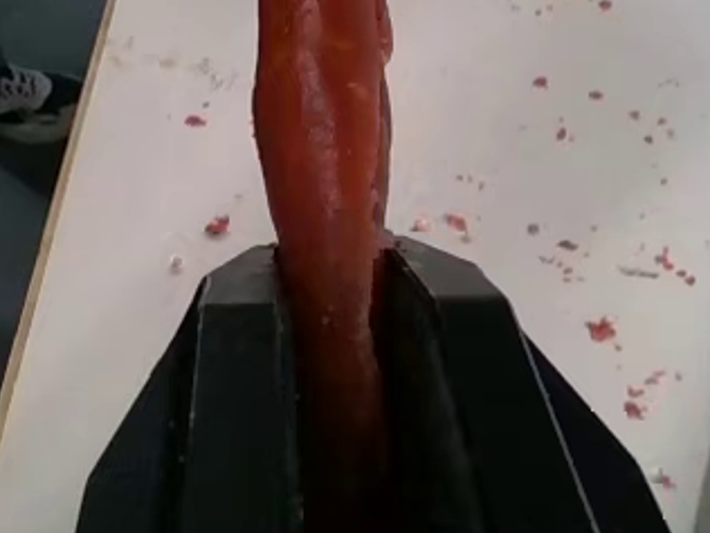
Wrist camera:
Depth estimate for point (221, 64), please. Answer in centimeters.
25.4 cm
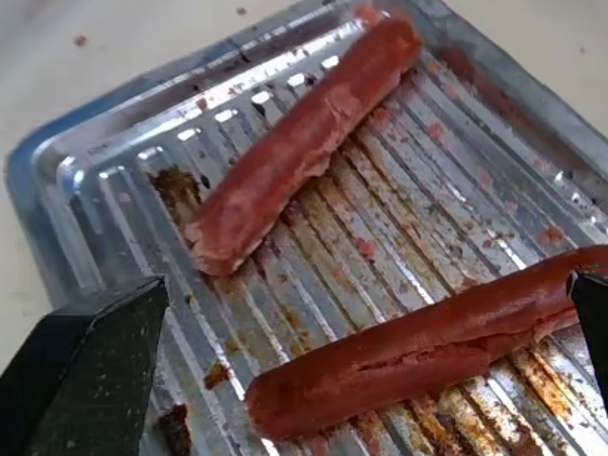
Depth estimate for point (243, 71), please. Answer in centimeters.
18.8 cm
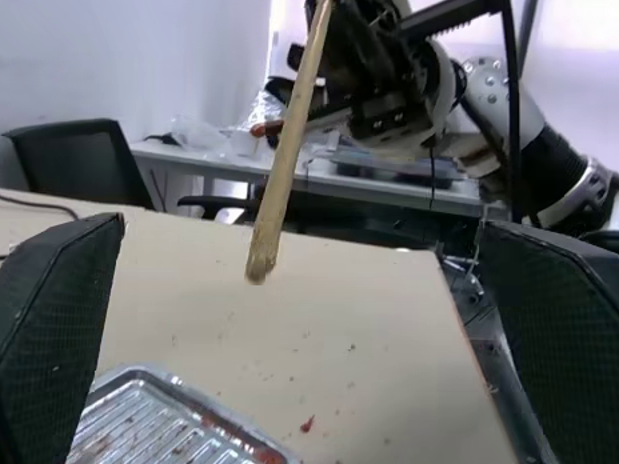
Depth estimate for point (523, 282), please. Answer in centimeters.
9.2 cm
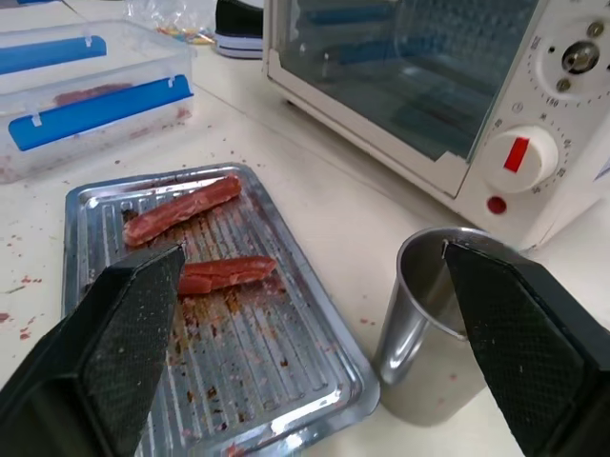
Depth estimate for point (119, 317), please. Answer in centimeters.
6.4 cm
